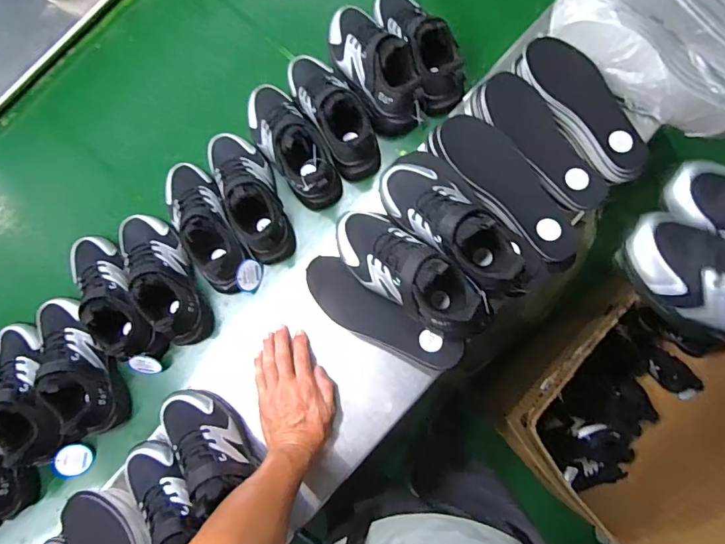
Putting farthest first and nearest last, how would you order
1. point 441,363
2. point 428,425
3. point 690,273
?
1. point 428,425
2. point 441,363
3. point 690,273

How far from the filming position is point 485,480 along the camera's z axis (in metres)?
0.759

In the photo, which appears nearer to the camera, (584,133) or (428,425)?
(584,133)

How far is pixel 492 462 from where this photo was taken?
3.943 feet

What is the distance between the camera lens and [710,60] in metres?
0.584

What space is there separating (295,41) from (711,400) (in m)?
1.249

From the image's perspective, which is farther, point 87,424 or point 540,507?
point 540,507

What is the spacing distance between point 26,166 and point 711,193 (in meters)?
0.924

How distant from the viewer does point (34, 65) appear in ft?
2.322

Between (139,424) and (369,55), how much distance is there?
625mm

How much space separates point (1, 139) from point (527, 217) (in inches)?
32.53

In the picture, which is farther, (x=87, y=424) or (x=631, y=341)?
(x=631, y=341)

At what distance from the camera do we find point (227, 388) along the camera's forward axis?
92.4 cm

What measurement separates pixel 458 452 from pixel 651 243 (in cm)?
92.1

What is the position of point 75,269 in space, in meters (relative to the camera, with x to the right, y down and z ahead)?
(-0.425, -0.003, 0.646)

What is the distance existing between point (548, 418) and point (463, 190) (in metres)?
0.839

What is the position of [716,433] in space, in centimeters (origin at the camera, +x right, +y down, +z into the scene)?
(78.8, 36.0, 104.9)

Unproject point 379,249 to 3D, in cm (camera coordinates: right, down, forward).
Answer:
(2.0, -2.6, 53.9)

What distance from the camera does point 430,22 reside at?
0.597 m

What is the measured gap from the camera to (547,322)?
121.8 centimetres

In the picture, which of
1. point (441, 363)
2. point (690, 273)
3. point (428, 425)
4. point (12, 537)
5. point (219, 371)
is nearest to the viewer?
point (690, 273)

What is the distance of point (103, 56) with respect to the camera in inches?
28.93

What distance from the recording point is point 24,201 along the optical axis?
712mm
